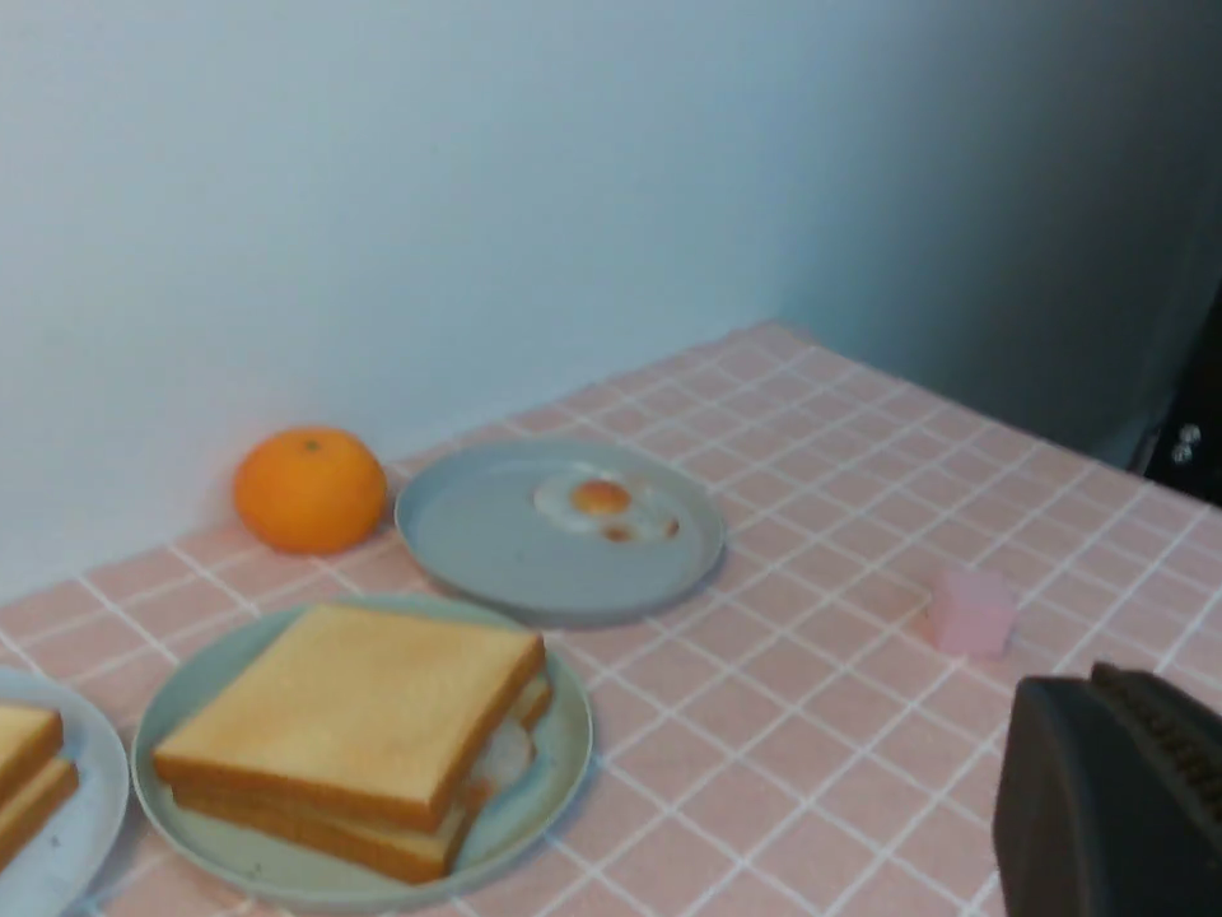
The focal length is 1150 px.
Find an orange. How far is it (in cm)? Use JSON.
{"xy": [308, 482], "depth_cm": 60.7}
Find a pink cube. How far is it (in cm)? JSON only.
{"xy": [975, 609], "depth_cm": 60.0}
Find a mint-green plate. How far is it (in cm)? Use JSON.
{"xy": [285, 874], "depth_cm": 44.3}
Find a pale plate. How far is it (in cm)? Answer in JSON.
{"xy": [93, 810], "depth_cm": 45.3}
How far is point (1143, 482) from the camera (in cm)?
82.2
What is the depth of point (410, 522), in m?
0.644
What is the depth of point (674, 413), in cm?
83.0
